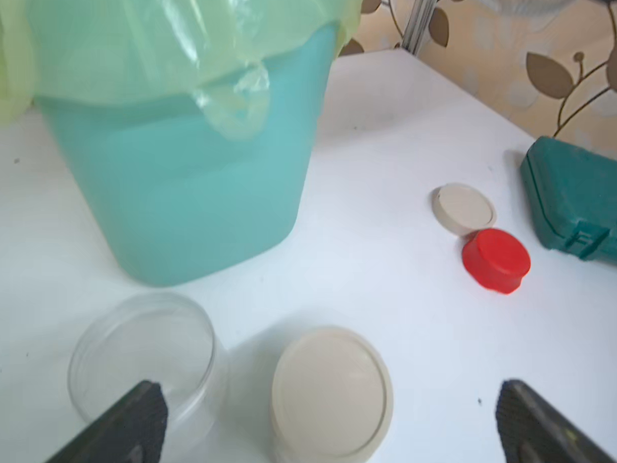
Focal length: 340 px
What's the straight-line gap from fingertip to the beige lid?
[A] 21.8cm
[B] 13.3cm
B
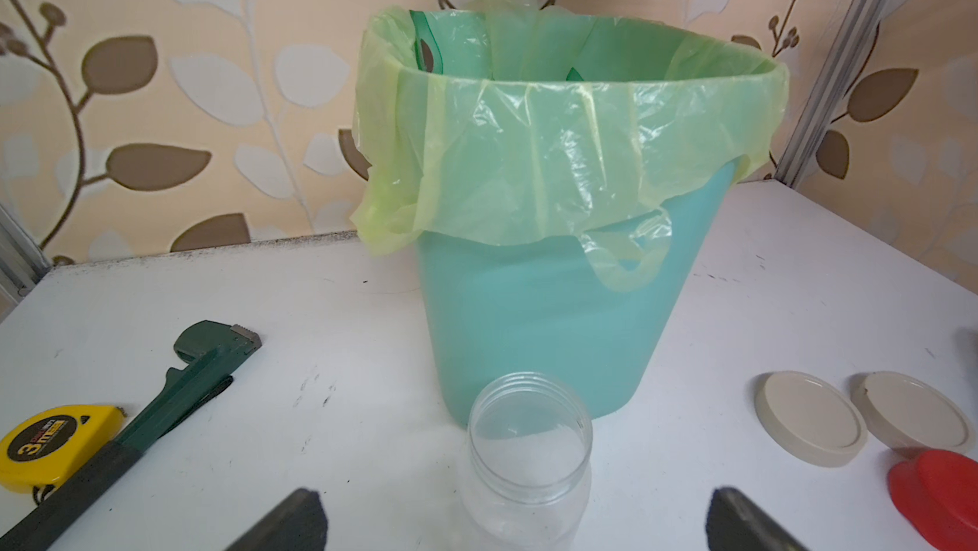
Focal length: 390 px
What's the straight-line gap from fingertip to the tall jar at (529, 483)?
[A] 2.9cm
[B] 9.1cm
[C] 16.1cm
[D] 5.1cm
B
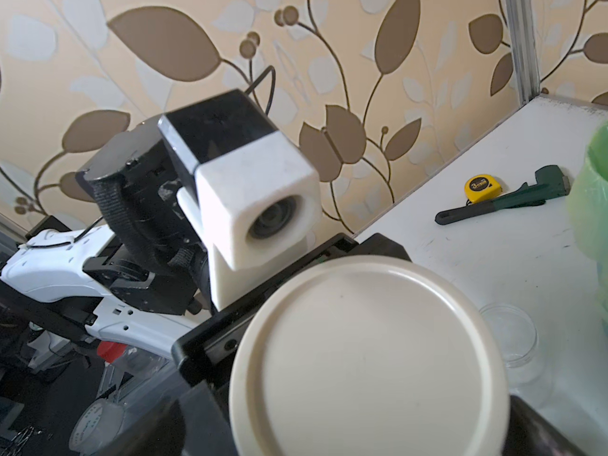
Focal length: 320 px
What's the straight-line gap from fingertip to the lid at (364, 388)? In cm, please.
1.2cm.
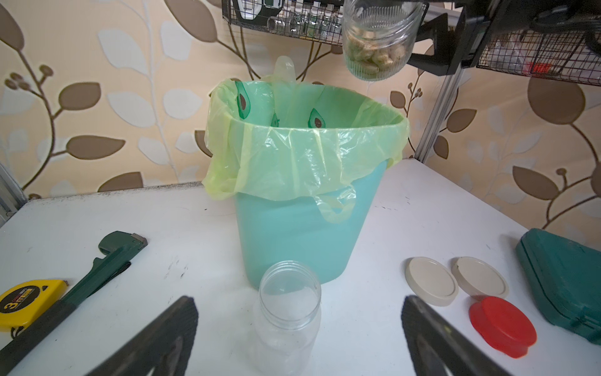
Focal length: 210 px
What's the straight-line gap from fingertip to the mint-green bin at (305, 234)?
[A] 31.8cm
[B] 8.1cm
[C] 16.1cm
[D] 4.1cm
C
